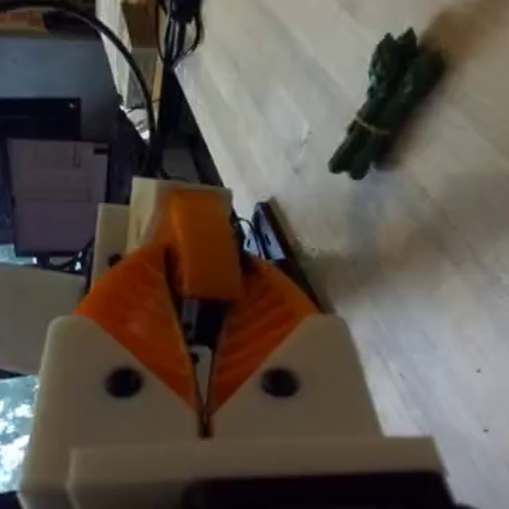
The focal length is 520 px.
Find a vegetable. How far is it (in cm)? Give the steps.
Pixel: (384, 84)
Opposite edges: (341, 173), (419, 43)
Apparent size = √((419 − 341)² + (173 − 43)²) = 152 px
Real size ≈ 9.0 cm
Distance = focal length × real size ÷ apparent size = 520 × 9.0 ÷ 152 = 30.8 cm
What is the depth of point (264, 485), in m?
0.102
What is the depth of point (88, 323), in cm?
15.4
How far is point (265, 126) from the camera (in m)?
0.514
